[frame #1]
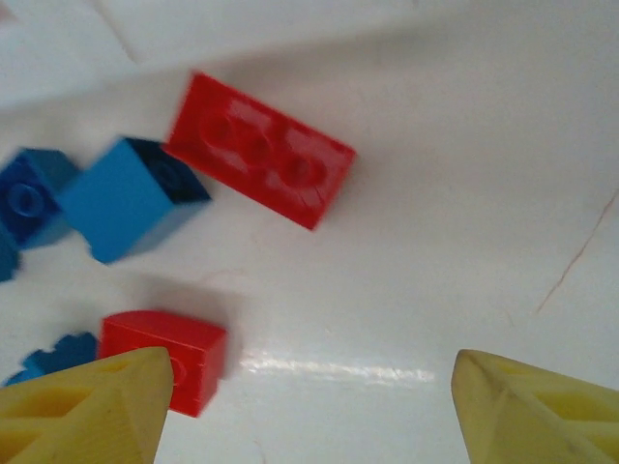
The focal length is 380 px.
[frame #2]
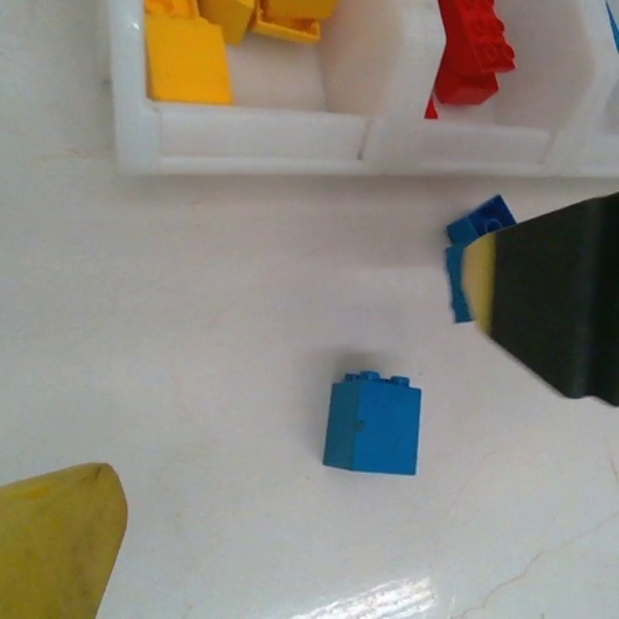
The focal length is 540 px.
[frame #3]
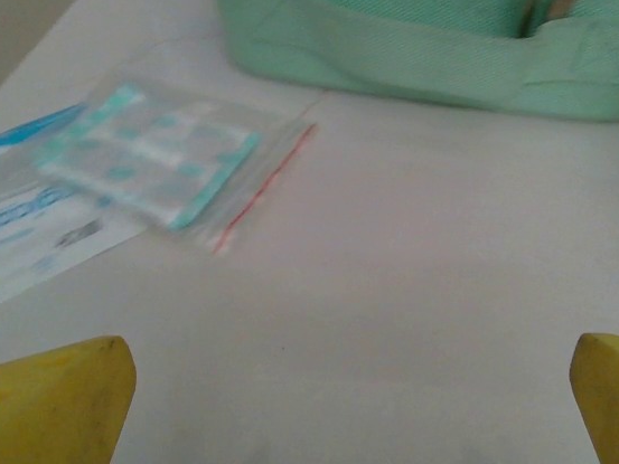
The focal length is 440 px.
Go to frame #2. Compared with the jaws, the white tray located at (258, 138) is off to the left.
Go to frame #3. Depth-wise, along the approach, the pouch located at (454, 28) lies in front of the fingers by 13.1cm.
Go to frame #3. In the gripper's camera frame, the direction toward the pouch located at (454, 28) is up.
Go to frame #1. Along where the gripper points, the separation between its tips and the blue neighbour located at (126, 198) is 5.6cm.
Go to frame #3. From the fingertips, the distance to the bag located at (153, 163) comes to 16.2cm.
